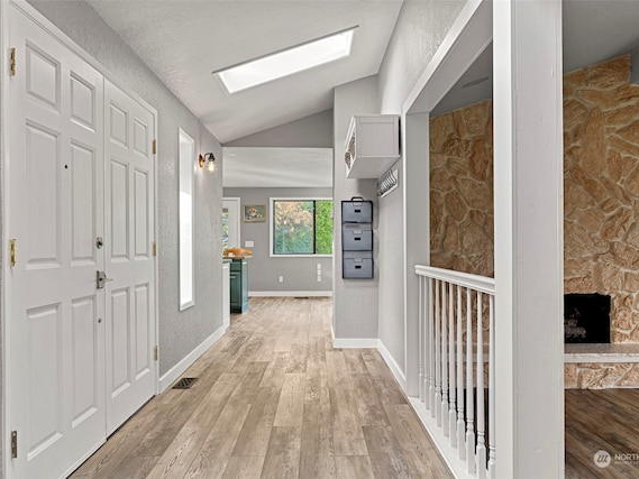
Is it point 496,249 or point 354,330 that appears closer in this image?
point 496,249

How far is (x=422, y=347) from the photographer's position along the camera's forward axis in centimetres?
312

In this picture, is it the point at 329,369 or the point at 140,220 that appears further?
the point at 329,369

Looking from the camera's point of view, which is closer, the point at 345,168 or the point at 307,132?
the point at 345,168

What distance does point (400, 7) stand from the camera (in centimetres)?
364

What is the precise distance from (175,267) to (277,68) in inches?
76.8

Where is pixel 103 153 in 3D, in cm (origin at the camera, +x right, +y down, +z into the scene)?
(-116, -46, 257)

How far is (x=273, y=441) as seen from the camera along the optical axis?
8.47 feet

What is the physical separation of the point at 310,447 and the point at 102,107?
2.11m

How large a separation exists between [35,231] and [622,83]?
4259mm

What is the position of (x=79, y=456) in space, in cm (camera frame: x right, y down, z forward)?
(-115, 103, 229)

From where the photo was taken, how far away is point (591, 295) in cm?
389

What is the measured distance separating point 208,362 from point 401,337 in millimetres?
1804

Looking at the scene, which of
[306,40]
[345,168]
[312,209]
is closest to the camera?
[306,40]

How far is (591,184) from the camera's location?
3.94 m

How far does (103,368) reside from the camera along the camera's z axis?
2.57m

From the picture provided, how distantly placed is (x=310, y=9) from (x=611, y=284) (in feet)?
10.4

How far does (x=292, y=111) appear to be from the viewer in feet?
18.1

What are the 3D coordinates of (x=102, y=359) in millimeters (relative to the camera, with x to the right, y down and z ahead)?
(-1153, 639, 2551)

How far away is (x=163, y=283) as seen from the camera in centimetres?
355

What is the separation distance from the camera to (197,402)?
3.24 metres

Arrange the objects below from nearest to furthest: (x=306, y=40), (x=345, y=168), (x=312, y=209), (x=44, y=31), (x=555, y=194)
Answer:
(x=555, y=194) < (x=44, y=31) < (x=306, y=40) < (x=345, y=168) < (x=312, y=209)

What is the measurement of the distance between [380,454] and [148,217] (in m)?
2.10
